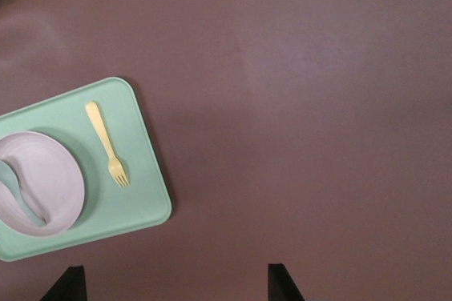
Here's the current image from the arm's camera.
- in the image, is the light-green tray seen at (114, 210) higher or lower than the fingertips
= higher
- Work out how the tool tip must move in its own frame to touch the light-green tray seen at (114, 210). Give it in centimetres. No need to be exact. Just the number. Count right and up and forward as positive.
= -14, -9, 39
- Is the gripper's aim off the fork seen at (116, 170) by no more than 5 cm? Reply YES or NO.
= NO
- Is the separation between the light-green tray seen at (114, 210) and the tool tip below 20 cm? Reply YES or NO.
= NO
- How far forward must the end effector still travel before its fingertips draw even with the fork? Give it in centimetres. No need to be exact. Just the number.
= 38
